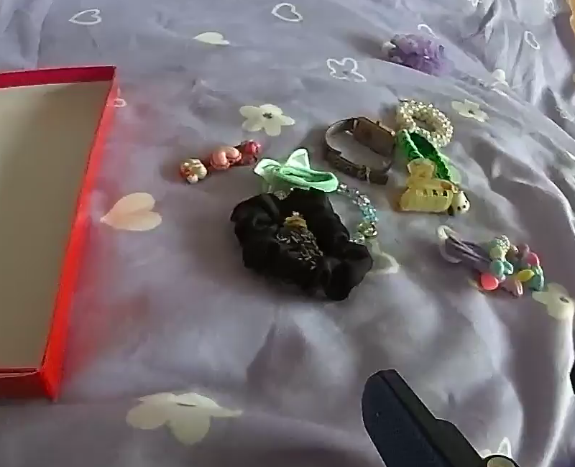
How far away from the viewer does the point at (25, 316) sit?
Options: 369 millimeters | 262 millimeters | 186 millimeters
Answer: 186 millimeters
Distance of the point at (324, 338) from the lens?
Options: 69 millimeters | 201 millimeters | 118 millimeters | 40 millimeters
Answer: 201 millimeters
Determine whether the point at (94, 224) is positioned farther from the camera than the point at (509, 409).
Options: No | Yes
Answer: Yes
Report the depth value at the point at (453, 174).
Options: 85 millimeters | 351 millimeters | 137 millimeters | 219 millimeters
Answer: 351 millimeters
